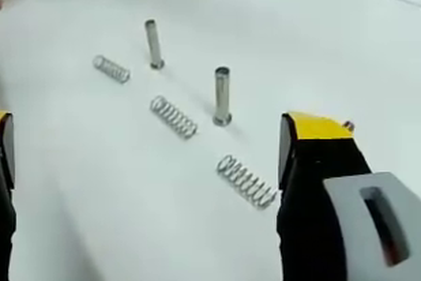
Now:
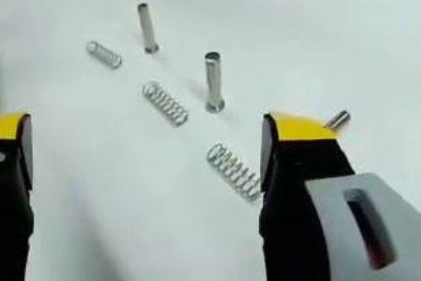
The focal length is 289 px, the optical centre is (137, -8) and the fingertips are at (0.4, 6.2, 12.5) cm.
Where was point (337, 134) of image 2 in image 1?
[352, 135]
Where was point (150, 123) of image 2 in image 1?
[158, 136]
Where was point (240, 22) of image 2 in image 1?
[241, 38]
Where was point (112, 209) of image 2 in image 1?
[121, 220]
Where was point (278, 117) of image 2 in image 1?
[296, 117]
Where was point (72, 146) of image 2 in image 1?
[80, 159]
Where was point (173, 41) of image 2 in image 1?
[179, 57]
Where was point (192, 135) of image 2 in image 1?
[201, 148]
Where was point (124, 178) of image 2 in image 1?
[134, 190]
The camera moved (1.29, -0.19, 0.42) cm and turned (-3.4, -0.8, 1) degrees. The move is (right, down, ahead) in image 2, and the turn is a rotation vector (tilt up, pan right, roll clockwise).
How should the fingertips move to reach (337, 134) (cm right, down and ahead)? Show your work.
Same point in image 1: (352, 135)
Lens distortion: too large to triangulate
Estimated depth ~ 16.5 cm
Right of the camera ~ 15.6 cm
Down from the camera ~ 11.1 cm
Offset = (right, down, depth) - fingertips = (15.6, 11.1, 16.5) - (0.4, 6.2, 12.5) = (15.2, 4.9, 4.0) cm
Between the fingers? no
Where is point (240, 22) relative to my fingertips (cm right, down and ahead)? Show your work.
Same point in image 1: (241, 38)
Lens distortion: small
Corrected for the turn = (241, 38) rotated by (3.4, 0.8, -1) degrees = (245, 19)
Disparity in x = 245 - 240 = 5 px, too small to triangulate
Estimated depth ~ 33.8 cm
Right of the camera ~ 12.7 cm
Down from the camera ~ 3.7 cm
Offset = (right, down, depth) - fingertips = (12.7, 3.7, 33.8) - (0.4, 6.2, 12.5) = (12.3, -2.5, 21.3) cm
Between the fingers? no
